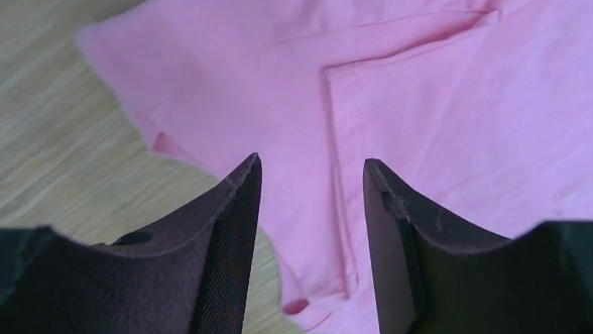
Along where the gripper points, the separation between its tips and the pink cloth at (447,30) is 10.9 centimetres.
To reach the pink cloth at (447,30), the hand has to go right.
